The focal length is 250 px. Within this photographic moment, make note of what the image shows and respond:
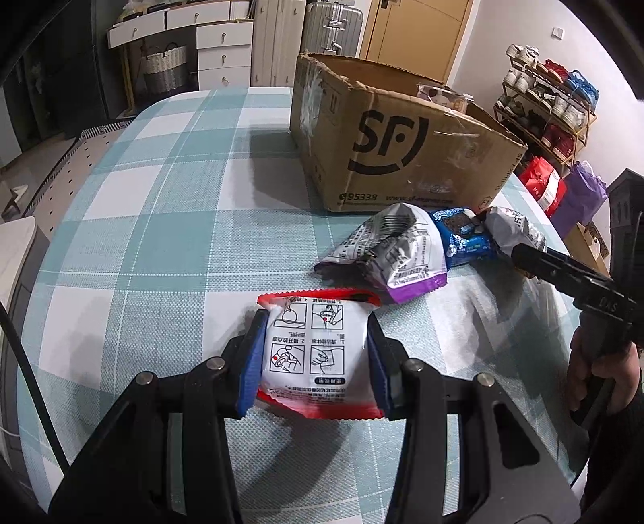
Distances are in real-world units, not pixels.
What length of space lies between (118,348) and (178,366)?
0.048 m

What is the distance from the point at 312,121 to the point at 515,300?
25.3cm

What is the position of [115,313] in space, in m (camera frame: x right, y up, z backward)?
(-0.137, -0.040, -0.126)

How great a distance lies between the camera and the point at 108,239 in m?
0.158

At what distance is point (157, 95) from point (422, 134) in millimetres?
1788

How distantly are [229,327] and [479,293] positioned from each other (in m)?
0.198

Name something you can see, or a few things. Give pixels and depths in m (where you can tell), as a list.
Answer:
- shoe rack (552, 105)
- purple-edged bag (399, 254): 0.122 m
- open cardboard box (403, 153): 0.159 m
- blue packet (467, 238): 0.176 m
- checked tablecloth (181, 226): 0.176 m

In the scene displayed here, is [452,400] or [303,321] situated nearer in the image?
[452,400]

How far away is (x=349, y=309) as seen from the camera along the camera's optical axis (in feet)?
0.376

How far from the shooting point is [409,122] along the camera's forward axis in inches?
5.44

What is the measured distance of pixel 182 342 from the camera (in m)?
0.127

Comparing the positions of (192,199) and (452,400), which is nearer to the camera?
(452,400)

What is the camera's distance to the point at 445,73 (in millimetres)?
1694

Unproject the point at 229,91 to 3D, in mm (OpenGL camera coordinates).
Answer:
(-156, 296, -362)

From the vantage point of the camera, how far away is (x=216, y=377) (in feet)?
0.233

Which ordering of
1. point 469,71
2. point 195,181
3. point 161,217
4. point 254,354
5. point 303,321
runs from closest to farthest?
point 254,354 → point 303,321 → point 161,217 → point 195,181 → point 469,71

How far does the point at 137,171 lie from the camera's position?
0.210 meters

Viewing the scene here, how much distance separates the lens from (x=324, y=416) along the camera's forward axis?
96mm
